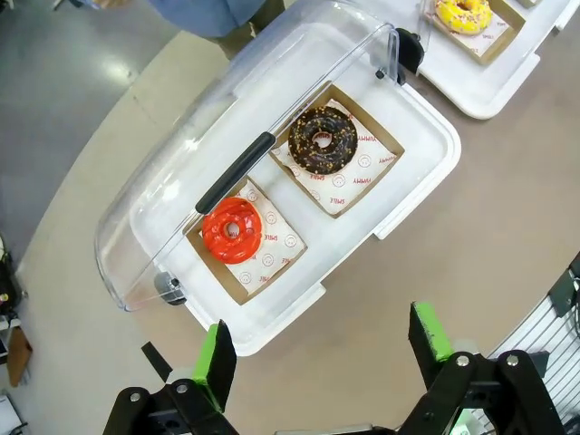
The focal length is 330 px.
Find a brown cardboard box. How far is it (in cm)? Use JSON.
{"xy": [337, 94], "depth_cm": 42.4}
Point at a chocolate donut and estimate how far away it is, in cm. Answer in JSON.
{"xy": [321, 160], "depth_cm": 42.5}
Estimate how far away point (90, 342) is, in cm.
162.0
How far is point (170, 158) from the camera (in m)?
0.32
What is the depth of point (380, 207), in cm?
43.2
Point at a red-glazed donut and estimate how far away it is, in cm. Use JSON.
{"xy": [230, 249], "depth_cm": 44.9}
